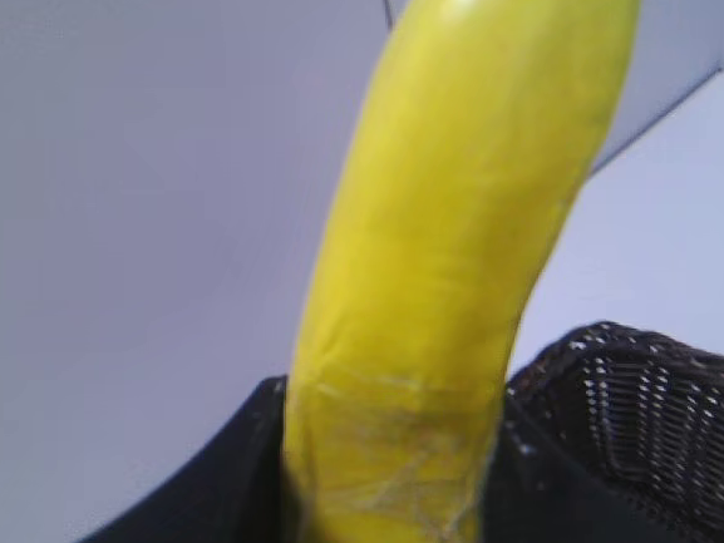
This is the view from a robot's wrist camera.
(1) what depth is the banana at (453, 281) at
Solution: About 8.6 cm.
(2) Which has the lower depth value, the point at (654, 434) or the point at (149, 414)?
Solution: Going with the point at (654, 434).
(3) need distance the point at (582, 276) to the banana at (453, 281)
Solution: I'd say 38.8 cm.
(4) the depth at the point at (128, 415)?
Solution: That's 40.3 cm.
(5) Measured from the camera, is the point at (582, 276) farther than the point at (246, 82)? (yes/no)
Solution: Yes.
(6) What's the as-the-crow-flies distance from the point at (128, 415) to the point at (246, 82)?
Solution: 22.5 cm or so.
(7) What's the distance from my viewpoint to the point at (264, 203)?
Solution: The camera is 40.8 cm from the point at (264, 203).
